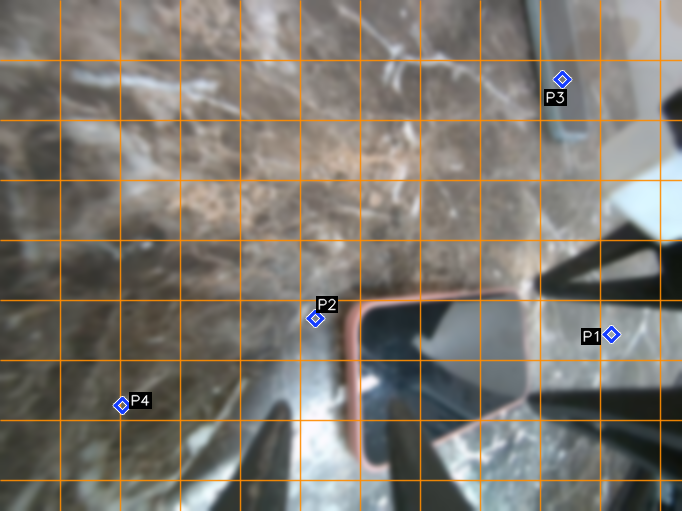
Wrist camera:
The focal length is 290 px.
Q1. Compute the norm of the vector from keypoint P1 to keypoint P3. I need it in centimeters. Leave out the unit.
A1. 25.6

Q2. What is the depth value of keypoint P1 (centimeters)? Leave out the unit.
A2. 31.4

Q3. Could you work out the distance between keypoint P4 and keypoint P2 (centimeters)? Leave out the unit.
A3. 7.6

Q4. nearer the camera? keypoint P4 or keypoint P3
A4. keypoint P4

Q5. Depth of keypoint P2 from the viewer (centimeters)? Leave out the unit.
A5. 13.6

